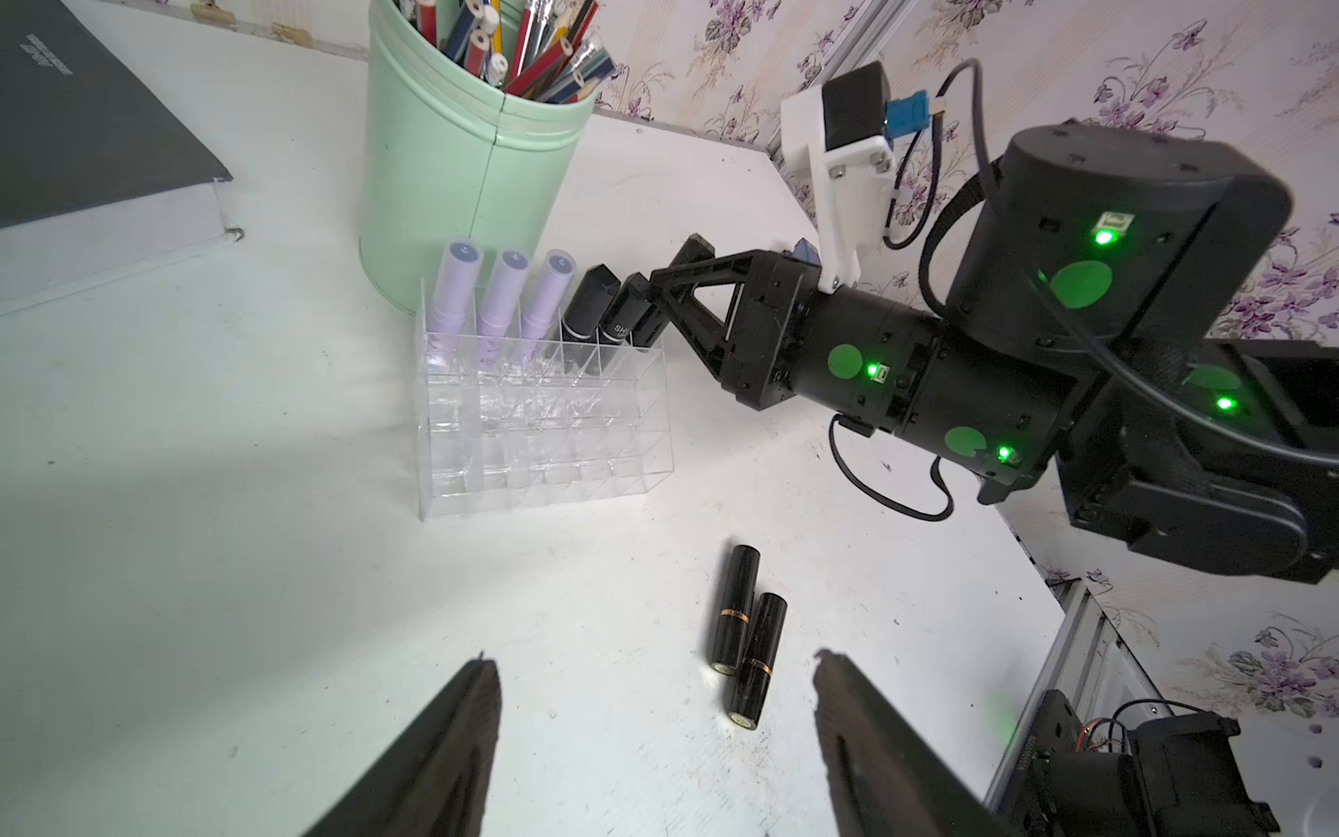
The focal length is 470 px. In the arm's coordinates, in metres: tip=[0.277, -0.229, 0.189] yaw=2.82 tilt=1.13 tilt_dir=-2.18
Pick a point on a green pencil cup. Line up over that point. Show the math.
Green pencil cup: at (464, 182)
Where the gripper would land: (466, 715)
Error right in the image ≈ -0.067 m
Error up in the image ≈ 0.197 m
Image right, in the arm's axes = (cos(yaw), sin(yaw)) = (cos(2.82), sin(2.82)) = (-0.949, 0.316)
Image up, in the arm's axes = (-sin(yaw), cos(yaw)) = (-0.316, -0.949)
Move = error right × image right + error up × image up = -0.067 × (-0.949, 0.316) + 0.197 × (-0.316, -0.949) = (0.001, -0.208) m
New position = tip + move = (0.277, -0.229) + (0.001, -0.208) = (0.278, -0.437) m
Length of the move = √(0.001² + (-0.208)²) = 0.208 m
Lined up before moving (within 0.02 m)? 0.208 ≥ 0.02, so no
